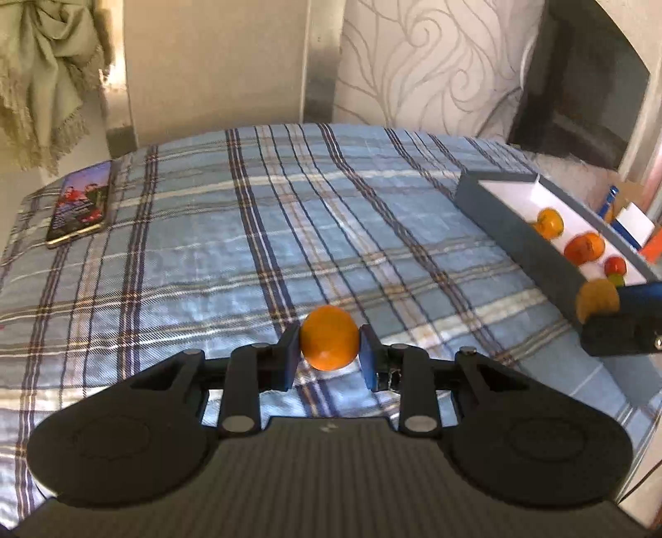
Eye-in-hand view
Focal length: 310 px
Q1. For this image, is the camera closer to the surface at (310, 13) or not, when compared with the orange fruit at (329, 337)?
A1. No

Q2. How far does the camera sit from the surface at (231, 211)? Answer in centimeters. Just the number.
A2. 27.2

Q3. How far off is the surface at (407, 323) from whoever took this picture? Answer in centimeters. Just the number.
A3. 19.8

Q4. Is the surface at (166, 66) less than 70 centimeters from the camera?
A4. Yes

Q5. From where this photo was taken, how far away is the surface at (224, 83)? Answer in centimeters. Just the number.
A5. 40.3

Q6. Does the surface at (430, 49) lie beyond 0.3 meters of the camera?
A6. Yes

